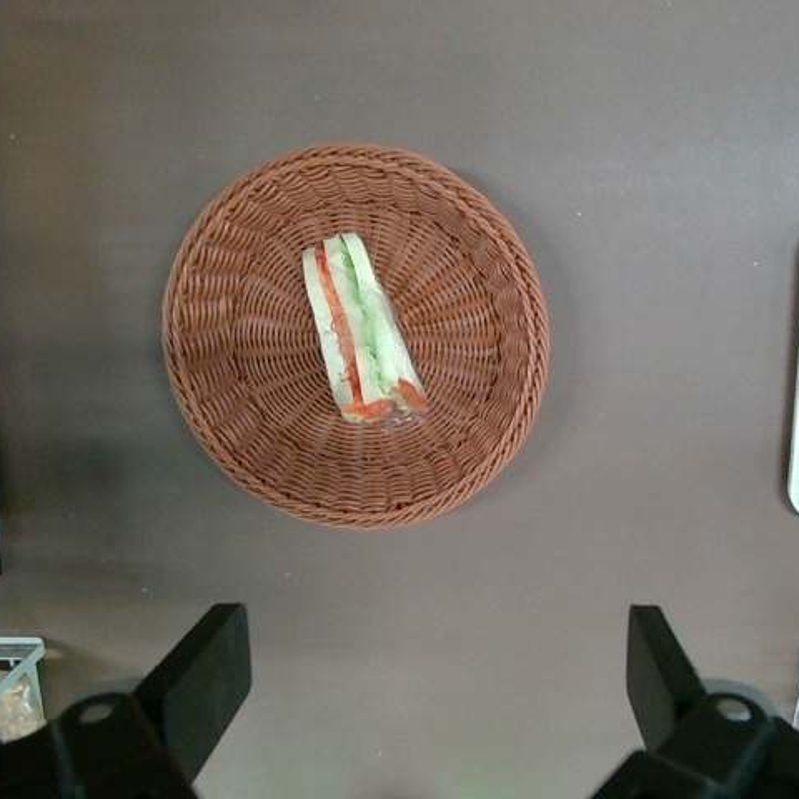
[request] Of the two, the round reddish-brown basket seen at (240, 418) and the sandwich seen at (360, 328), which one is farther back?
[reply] The round reddish-brown basket is farther.
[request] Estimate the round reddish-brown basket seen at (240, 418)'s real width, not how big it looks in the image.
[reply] Somewhere near 11.5 inches.
